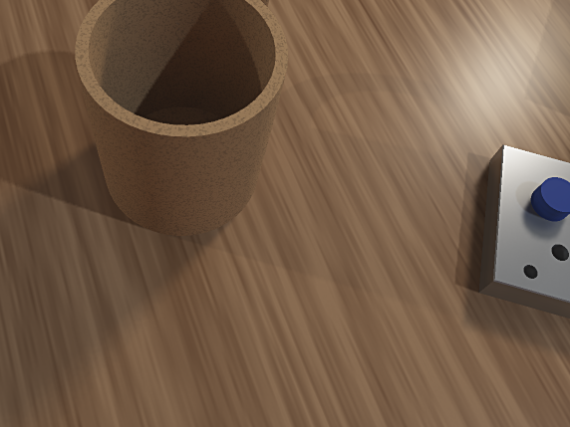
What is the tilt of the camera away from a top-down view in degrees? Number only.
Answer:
27
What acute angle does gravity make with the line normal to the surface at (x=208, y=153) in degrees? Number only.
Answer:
89
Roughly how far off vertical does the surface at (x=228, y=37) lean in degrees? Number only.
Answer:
1
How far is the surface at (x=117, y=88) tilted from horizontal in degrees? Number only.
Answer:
89
